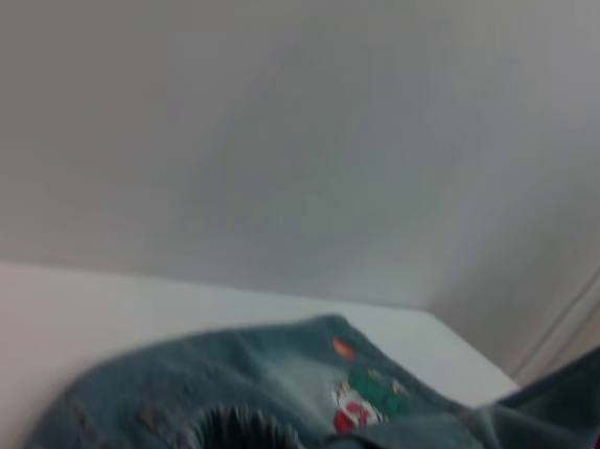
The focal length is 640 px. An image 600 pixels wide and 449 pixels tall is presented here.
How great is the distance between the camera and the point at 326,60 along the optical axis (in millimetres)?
502

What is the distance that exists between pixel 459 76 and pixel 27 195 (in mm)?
416

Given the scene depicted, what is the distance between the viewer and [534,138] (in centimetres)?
80.7

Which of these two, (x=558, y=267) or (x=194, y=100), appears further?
(x=558, y=267)

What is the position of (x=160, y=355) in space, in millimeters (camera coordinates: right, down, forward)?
(-93, 87, 426)

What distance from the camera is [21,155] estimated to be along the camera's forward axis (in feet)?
1.29

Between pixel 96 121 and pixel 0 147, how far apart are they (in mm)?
59

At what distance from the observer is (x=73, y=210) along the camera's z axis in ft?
1.44

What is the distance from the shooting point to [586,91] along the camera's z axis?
0.82 metres

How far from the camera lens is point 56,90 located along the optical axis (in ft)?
1.25

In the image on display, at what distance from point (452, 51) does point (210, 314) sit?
1.076 feet

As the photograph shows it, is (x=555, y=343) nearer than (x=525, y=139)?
No

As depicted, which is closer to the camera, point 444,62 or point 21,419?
point 21,419

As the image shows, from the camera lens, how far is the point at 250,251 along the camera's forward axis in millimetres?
584

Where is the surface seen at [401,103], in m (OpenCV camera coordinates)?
(0.095, -0.113, 0.597)

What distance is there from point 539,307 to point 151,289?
92.8cm

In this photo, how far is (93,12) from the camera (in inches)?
14.49

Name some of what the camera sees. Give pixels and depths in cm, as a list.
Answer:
- shorts [280,394]: 47.4 cm
